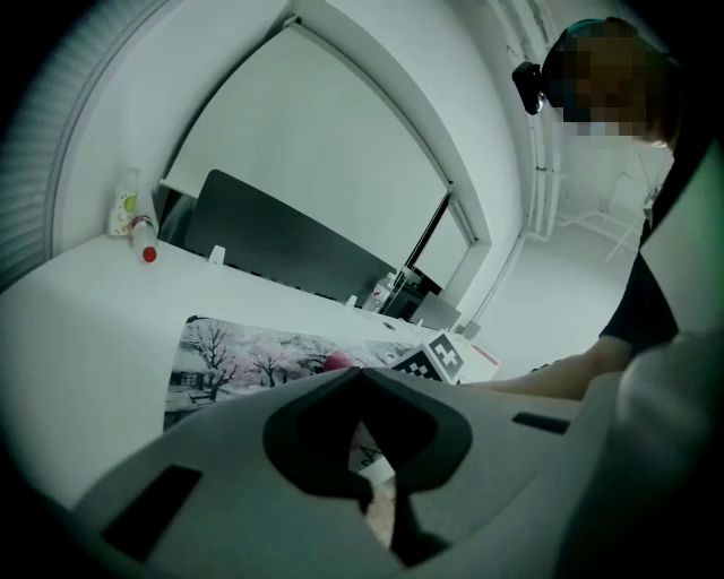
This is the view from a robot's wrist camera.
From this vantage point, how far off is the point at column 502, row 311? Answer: It's about 2.190 metres away.
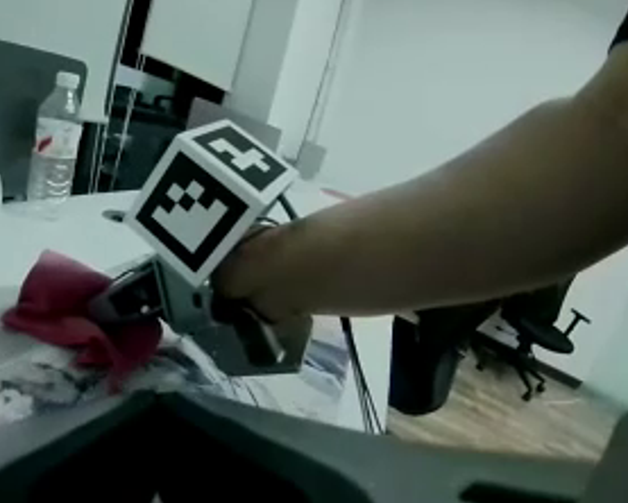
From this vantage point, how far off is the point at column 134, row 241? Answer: It's about 0.466 metres away.
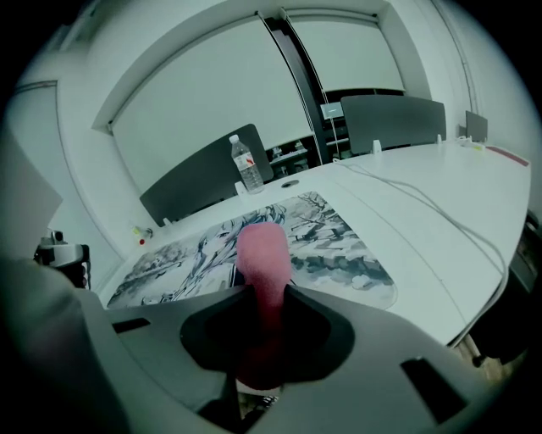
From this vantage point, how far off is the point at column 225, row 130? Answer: It's about 0.586 metres away.
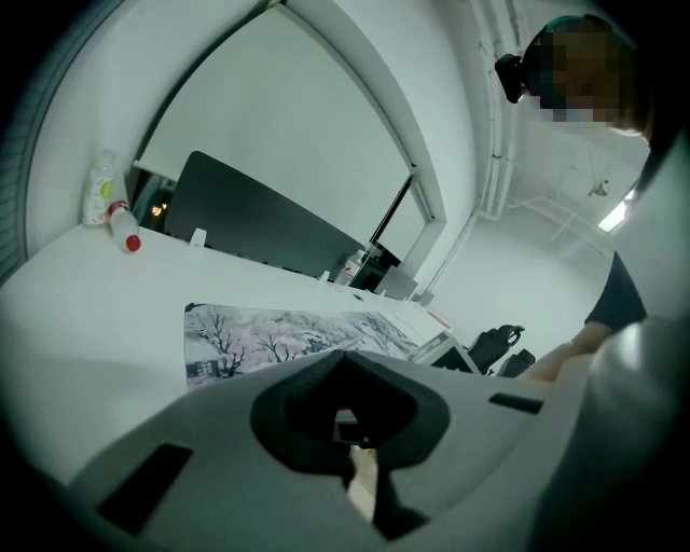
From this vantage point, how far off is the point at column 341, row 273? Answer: It's about 0.793 metres away.
